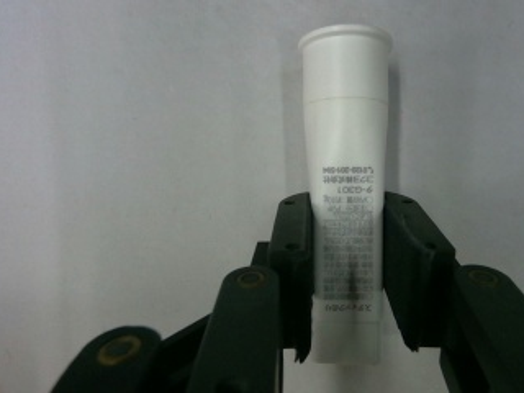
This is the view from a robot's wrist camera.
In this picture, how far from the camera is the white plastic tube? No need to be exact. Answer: 8 cm
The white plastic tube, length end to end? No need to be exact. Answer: 8 cm
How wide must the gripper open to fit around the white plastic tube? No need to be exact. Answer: 2 cm
